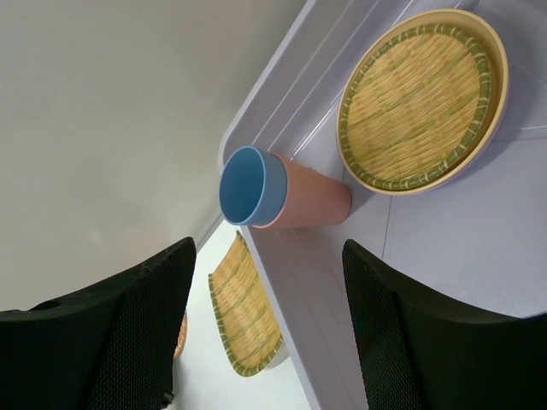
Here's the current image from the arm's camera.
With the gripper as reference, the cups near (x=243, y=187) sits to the left.
